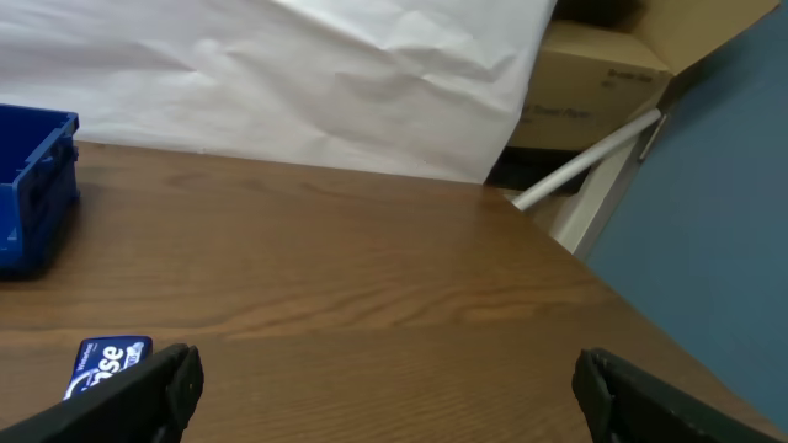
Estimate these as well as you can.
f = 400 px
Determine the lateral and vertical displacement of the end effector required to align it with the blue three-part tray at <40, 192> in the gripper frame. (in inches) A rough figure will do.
11 in left, then 2 in down.
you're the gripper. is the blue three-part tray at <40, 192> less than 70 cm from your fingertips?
Yep.
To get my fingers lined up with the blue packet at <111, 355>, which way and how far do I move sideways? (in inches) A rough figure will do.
7 in left.
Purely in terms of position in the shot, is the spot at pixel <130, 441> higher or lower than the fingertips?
Lower.
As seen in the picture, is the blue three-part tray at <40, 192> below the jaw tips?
Nope.
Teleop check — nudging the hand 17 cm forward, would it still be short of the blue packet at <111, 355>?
Nope.
